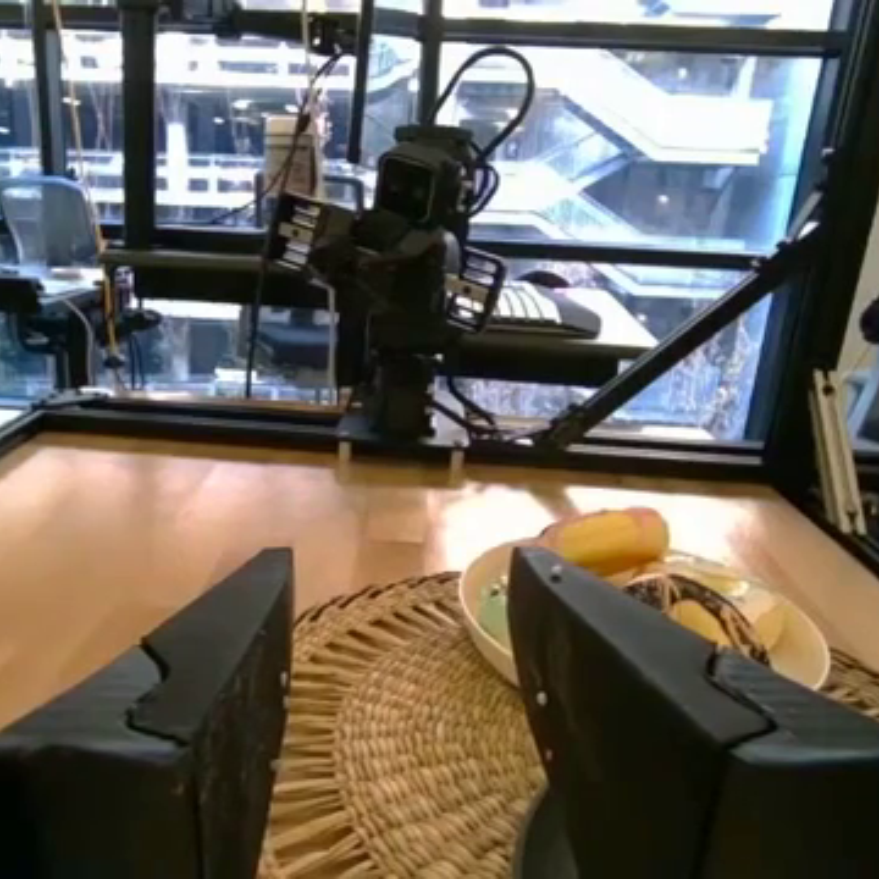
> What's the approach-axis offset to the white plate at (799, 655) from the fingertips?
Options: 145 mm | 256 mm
256 mm
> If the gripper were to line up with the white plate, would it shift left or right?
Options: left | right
right
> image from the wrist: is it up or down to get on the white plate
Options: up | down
down
